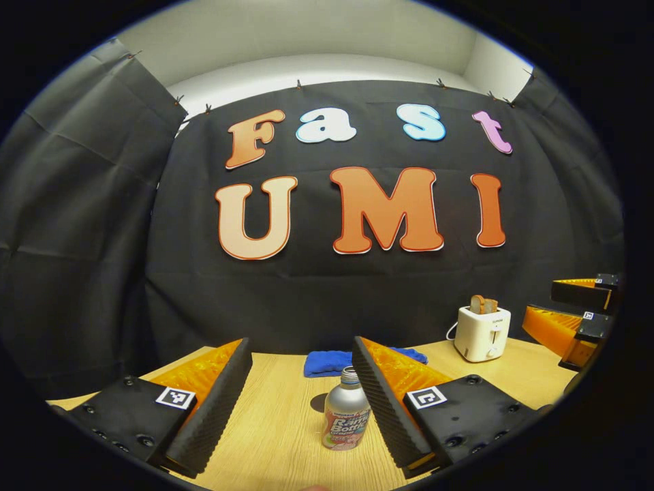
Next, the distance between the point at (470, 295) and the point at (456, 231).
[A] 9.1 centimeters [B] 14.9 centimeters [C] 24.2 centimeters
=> C
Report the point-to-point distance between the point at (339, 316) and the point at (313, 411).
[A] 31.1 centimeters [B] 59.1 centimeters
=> A
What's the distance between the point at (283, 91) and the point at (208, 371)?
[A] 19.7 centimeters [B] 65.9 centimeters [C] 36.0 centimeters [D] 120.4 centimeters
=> D
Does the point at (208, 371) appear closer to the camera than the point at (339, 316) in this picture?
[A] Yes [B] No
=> A
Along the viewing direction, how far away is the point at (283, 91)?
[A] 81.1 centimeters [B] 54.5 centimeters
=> A
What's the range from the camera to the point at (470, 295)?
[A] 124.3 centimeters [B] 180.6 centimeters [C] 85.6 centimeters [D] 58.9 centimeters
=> D
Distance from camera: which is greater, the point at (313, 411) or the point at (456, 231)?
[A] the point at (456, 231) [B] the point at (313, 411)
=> A
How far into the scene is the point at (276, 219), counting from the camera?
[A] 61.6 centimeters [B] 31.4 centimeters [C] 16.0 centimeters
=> A
